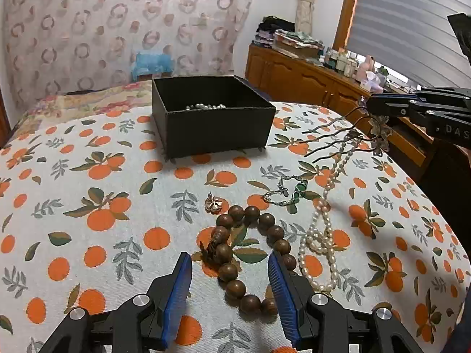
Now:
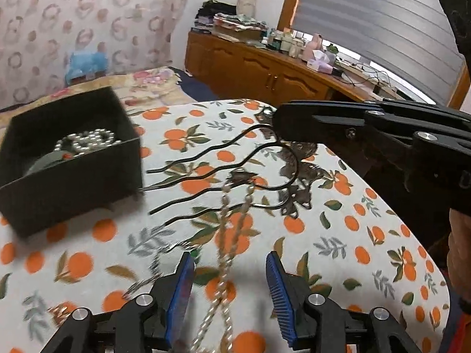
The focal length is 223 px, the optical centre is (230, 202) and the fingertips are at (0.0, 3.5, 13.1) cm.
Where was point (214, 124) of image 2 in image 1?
[301, 118]
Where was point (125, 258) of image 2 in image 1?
[254, 184]
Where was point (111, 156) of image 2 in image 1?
[246, 116]
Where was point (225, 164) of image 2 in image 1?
[313, 142]
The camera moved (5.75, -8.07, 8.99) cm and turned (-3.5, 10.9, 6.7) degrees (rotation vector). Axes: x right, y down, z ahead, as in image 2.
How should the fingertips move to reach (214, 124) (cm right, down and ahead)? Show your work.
Match in image 1: (301, 118)
Lens distortion: too large to triangulate
Depth ≈ 28.7 cm
Right of the camera ≈ -2.2 cm
Down from the camera ≈ -10.5 cm
From the fingertips = (right, down, depth) - fingertips = (-2.2, -10.5, 28.7) - (0.0, 3.5, 13.1) = (-2.2, -14.0, 15.6) cm
Between the fingers? no
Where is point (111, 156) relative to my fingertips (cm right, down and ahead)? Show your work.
Match in image 1: (246, 116)
Lens distortion: too large to triangulate
Depth ≈ 13.9 cm
Right of the camera ≈ -8.4 cm
Down from the camera ≈ -3.3 cm
From the fingertips = (right, down, depth) - fingertips = (-8.4, -3.3, 13.9) - (0.0, 3.5, 13.1) = (-8.4, -6.8, 0.8) cm
Between the fingers? no
